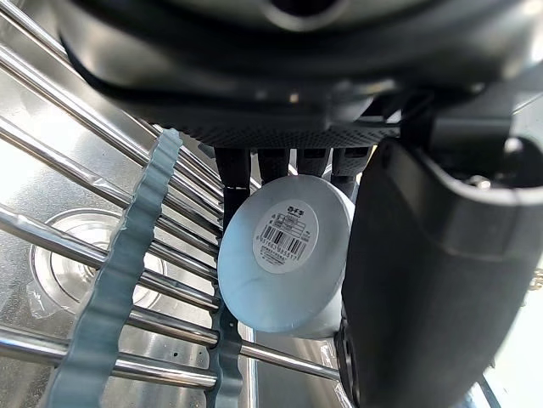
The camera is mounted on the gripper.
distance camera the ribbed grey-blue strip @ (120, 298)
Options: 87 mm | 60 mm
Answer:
87 mm
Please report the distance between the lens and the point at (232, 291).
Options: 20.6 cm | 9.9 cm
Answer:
9.9 cm
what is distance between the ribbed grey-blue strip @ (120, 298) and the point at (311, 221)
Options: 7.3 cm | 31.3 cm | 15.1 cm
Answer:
7.3 cm
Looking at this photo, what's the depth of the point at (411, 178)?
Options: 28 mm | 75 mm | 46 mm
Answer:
46 mm
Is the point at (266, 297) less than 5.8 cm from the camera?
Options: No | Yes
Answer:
No
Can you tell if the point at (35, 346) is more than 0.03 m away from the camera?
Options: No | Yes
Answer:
Yes
